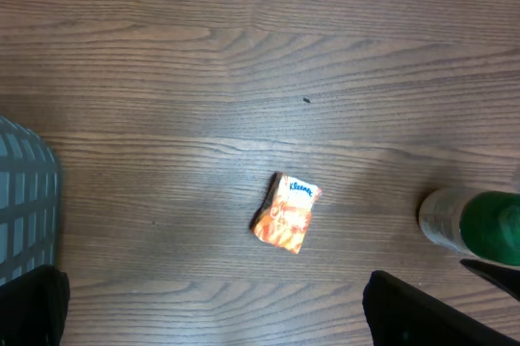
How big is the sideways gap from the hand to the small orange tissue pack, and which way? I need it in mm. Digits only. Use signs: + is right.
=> 73
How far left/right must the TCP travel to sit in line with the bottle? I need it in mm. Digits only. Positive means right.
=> 241
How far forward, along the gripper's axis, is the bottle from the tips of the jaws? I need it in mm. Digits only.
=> 175
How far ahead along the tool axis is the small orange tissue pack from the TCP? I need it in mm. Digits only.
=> 201
